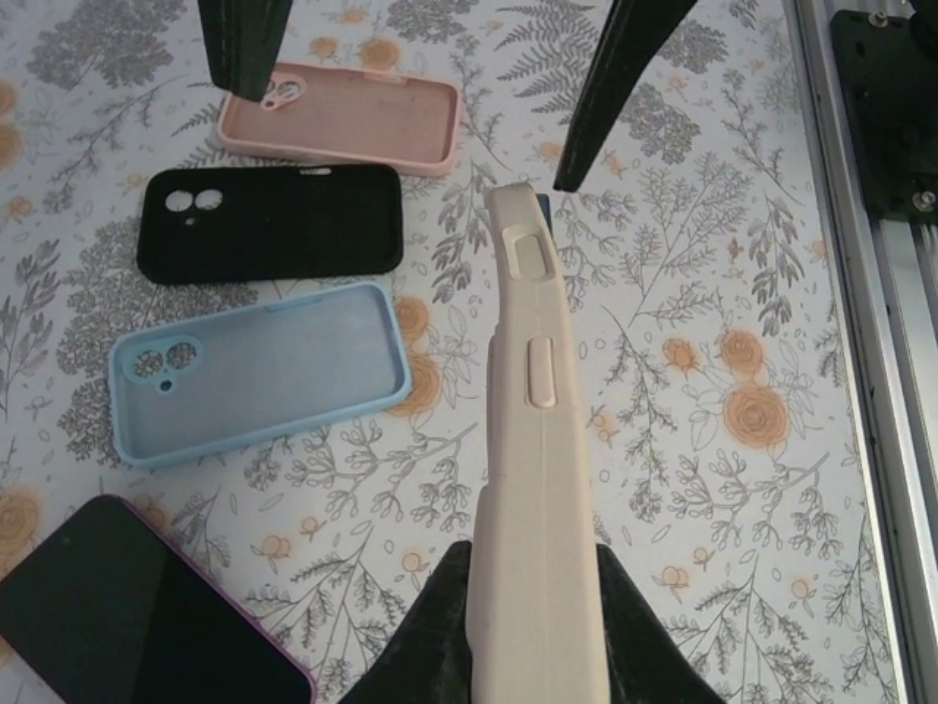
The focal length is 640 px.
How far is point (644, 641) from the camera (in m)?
0.062
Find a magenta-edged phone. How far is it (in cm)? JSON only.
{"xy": [107, 612], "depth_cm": 28.7}
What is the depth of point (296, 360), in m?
0.355
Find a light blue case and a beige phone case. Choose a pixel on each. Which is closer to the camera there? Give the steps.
Light blue case: pixel (238, 377), depth ≈ 34.7 cm
Beige phone case: pixel (336, 116), depth ≈ 42.5 cm
Depths: 34.7 < 42.5
Closer to the camera: light blue case
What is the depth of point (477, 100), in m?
0.447
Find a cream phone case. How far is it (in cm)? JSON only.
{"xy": [535, 597], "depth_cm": 6.3}
